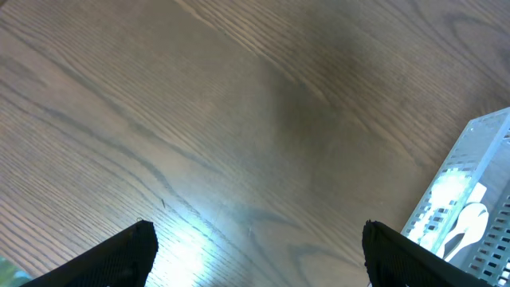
if the hand moves 100 millimetres straight ahead, does it still fall short of the white spoon at pixel x=475, y=231
True or false?
Answer:
true
What's the left-right separation from the fingertips to the white spoon at pixel x=475, y=231 in mm? Roughly is fine. Spell it out.
Answer:
right: three hundred twenty-two millimetres
